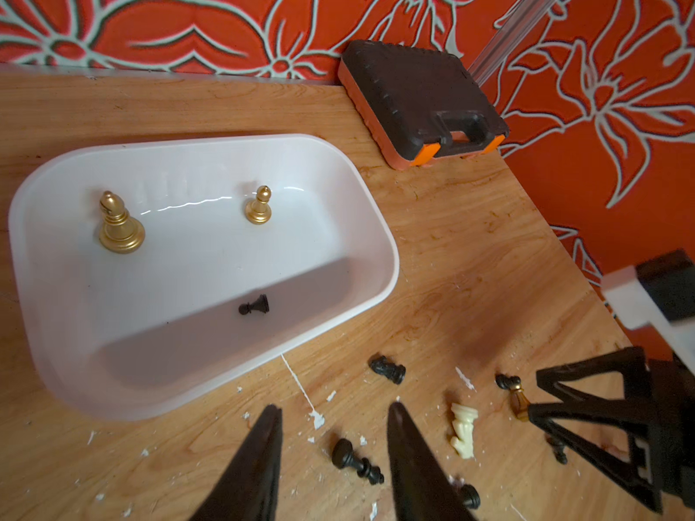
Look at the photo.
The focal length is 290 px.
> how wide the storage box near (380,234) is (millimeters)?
163 millimeters
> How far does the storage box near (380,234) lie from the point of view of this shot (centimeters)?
27.2 centimeters
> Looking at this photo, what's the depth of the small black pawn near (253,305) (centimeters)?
24.8 centimeters
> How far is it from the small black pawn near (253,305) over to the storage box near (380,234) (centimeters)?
12.8 centimeters
